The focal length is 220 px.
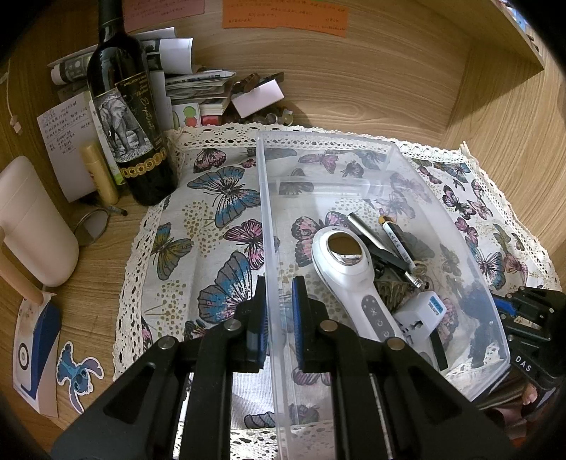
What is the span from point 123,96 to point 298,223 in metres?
0.23

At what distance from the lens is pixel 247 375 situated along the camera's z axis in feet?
0.42

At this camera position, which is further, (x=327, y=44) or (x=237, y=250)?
(x=327, y=44)

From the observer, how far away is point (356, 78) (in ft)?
1.04

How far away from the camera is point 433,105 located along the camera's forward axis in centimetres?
35.1

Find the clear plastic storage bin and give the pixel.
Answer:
[386, 149]

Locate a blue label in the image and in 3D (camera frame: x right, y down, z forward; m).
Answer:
(436,304), at (0.118, 0.058, 0.129)

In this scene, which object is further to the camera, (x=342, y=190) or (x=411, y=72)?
(x=411, y=72)

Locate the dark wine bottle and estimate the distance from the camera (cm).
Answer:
[131, 117], 15.8 cm

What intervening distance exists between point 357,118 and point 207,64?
302mm

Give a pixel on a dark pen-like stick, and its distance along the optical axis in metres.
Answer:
[398,244], 0.195 metres

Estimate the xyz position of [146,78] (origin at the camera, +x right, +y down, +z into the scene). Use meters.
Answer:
(-0.140, -0.155, 0.150)

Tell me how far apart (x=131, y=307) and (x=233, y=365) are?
14.6 cm

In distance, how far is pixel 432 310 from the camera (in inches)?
4.97

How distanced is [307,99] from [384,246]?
11.86 inches

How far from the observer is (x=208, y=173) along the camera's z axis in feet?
0.87

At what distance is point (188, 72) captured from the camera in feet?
0.69

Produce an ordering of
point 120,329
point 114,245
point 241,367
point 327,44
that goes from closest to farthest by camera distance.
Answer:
point 241,367 → point 120,329 → point 114,245 → point 327,44

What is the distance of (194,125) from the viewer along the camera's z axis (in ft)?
0.82

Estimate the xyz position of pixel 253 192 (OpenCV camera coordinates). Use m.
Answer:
(-0.034, -0.042, 0.249)

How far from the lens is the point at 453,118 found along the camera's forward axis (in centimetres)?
35.7
